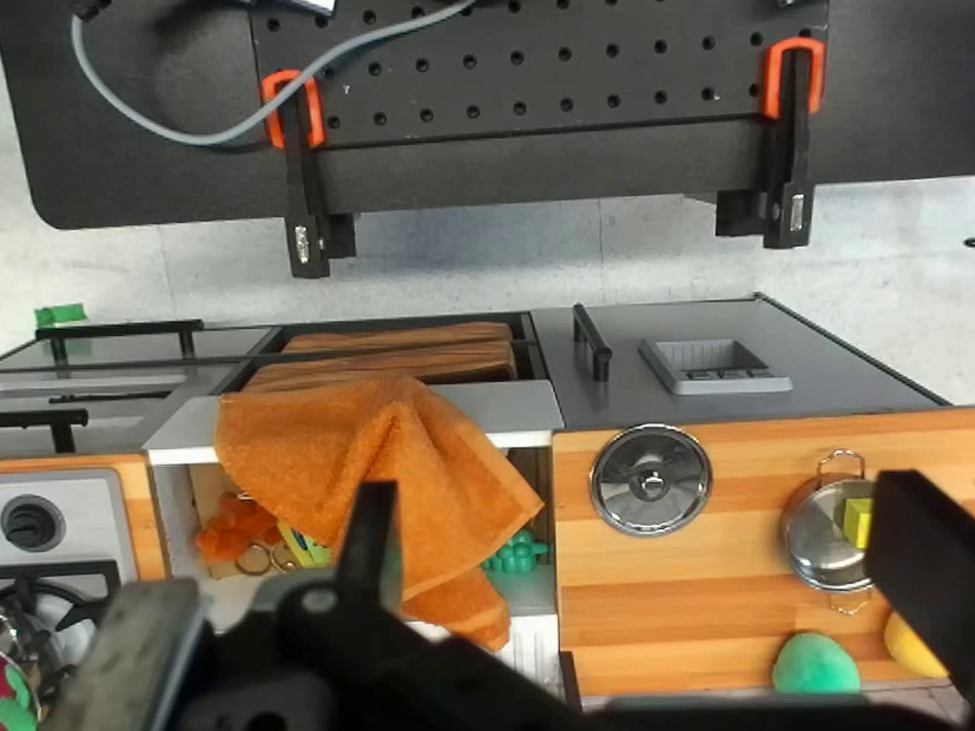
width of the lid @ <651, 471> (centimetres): 10
